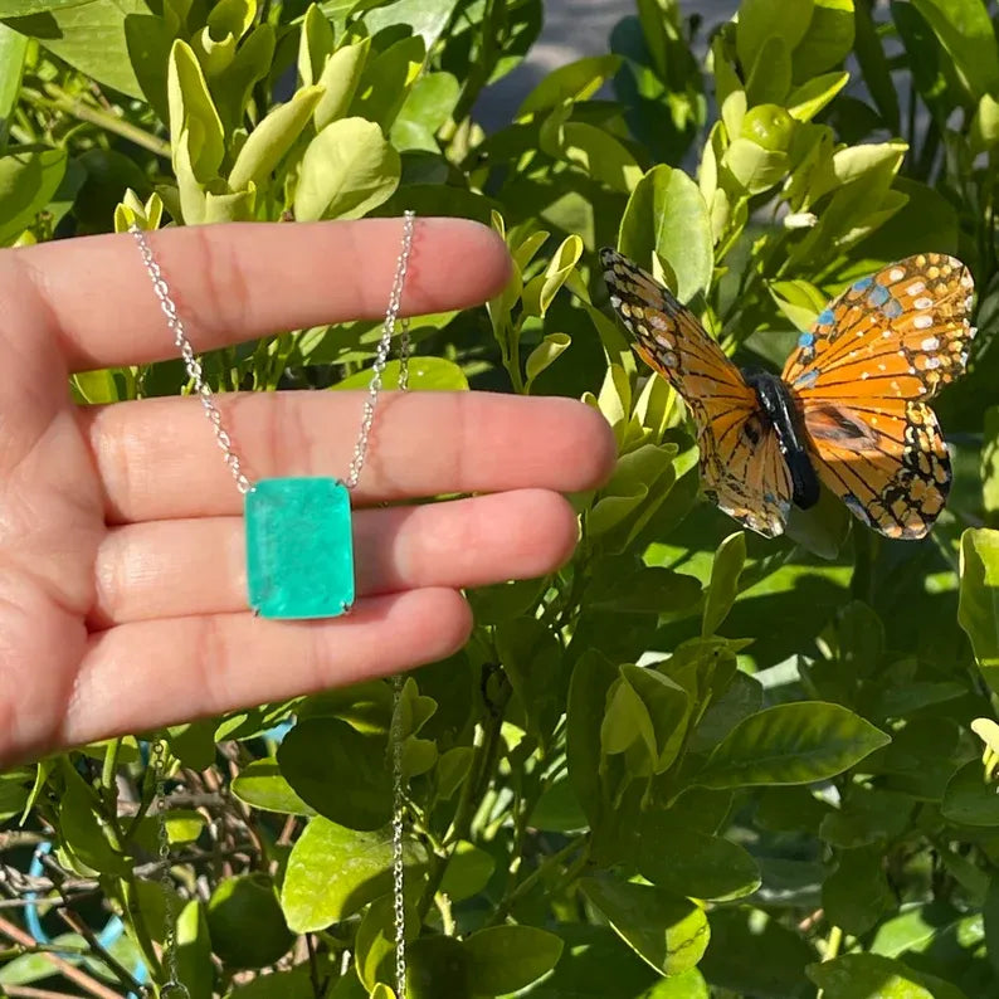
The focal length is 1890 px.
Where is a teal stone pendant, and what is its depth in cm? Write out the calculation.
Pixel: (300, 547)
Edges: (296, 478), (302, 618)
Span in pixels = √((302 - 296)² + (618 - 478)²) = 140 px
Real span ≈ 2.0 cm
Depth = focal length × real span / span in pixels = 1890 × 2.0 / 140 = 27.0 cm
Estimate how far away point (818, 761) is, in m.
0.251
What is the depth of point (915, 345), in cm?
29.4
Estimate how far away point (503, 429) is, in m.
0.264
